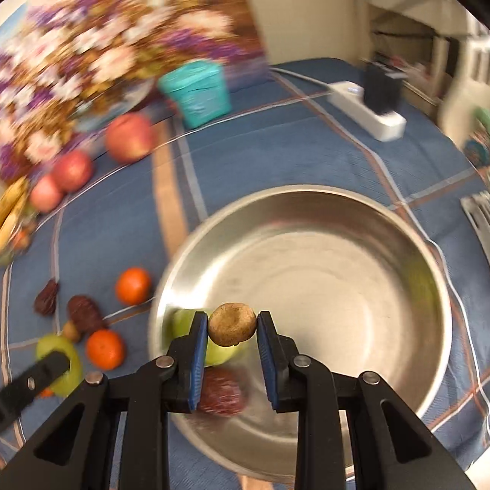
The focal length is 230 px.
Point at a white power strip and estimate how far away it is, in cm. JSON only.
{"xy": [344, 96], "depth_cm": 22.5}
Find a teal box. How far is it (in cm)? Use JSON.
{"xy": [196, 85], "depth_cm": 23.8}
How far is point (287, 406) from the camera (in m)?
0.064
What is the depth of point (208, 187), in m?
0.237
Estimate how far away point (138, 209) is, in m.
0.255
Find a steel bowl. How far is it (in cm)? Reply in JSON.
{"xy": [346, 281], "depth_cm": 17.4}
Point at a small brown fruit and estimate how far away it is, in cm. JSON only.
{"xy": [231, 323], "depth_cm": 11.0}
